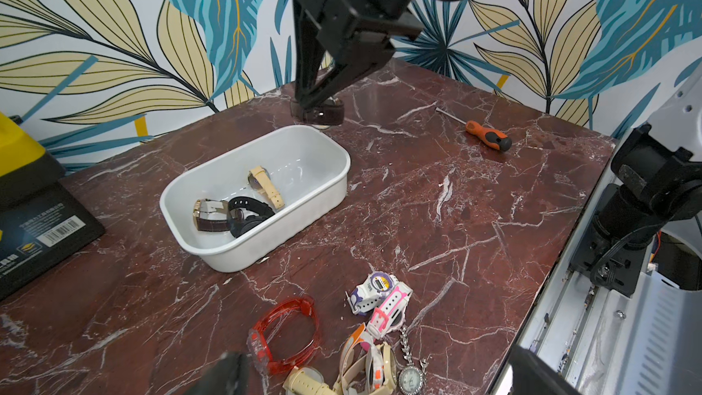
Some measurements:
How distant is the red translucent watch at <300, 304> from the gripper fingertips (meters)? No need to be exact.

approx. 0.26 m

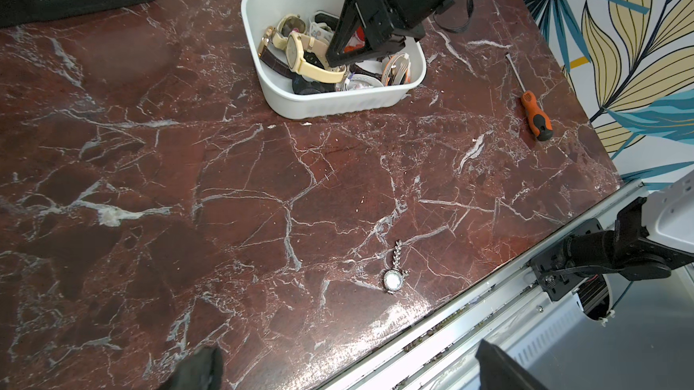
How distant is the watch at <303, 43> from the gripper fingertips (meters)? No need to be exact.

approx. 0.38 m

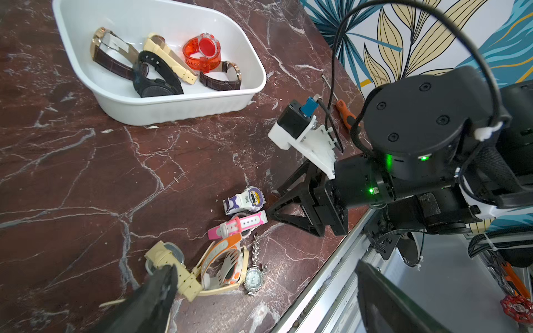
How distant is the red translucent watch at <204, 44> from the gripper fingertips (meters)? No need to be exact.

approx. 0.36 m

